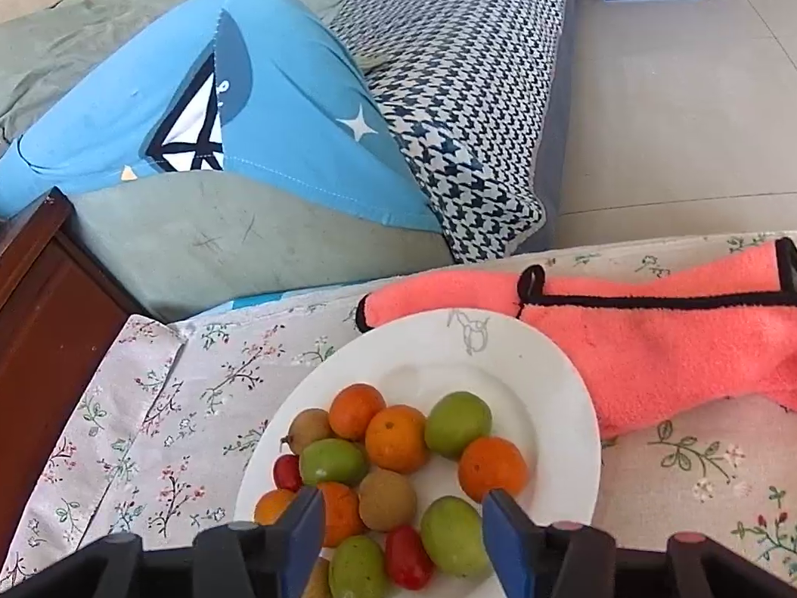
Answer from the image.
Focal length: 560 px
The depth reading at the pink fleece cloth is 19.9 cm.
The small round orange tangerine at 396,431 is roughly 3.0 cm across.
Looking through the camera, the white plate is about 32.4 cm away.
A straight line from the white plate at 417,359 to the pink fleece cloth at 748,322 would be 18.3 cm long.
